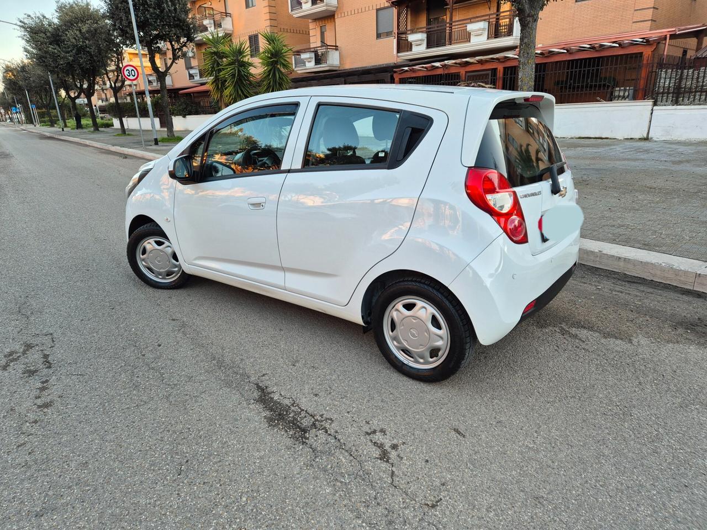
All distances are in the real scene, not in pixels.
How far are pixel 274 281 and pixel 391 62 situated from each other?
2541cm

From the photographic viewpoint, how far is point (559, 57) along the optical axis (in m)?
17.0

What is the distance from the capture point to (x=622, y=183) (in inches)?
312

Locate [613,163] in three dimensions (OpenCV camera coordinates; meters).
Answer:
(5.64, -2.20, 9.99)

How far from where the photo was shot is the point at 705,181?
299 inches

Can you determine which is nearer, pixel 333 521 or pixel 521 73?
pixel 333 521

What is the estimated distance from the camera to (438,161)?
2518 mm

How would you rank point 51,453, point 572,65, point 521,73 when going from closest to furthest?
point 51,453 < point 521,73 < point 572,65

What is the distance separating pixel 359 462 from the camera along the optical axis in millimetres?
2215

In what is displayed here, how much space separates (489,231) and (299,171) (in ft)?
4.41

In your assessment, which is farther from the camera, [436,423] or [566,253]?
[566,253]

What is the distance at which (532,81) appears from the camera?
314 inches

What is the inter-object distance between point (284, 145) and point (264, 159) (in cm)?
22

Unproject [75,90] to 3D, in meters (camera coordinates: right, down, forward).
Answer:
(-24.86, -15.58, 41.22)

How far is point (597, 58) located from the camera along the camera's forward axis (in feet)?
57.2

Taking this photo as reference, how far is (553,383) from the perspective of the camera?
2811 mm

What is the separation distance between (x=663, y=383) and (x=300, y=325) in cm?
245

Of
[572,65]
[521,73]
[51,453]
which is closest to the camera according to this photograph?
[51,453]

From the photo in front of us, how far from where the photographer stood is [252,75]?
19.4 m

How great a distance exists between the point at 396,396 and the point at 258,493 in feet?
3.24

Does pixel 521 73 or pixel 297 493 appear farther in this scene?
pixel 521 73

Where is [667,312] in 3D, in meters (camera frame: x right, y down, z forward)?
(2.53, 0.38, 3.72)

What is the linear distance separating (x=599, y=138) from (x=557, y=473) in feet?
52.0
